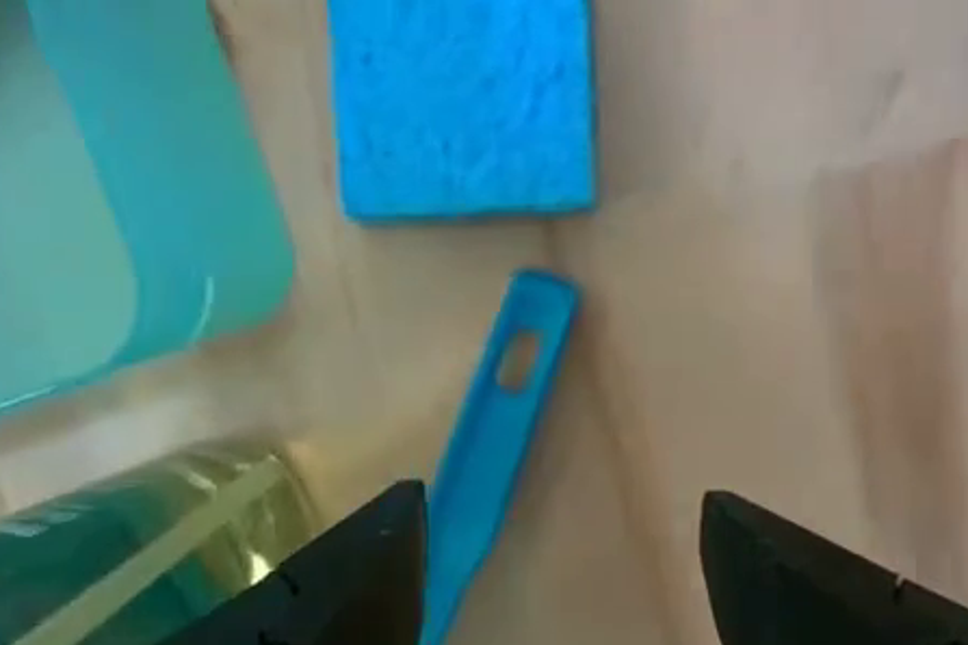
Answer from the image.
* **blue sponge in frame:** Yes
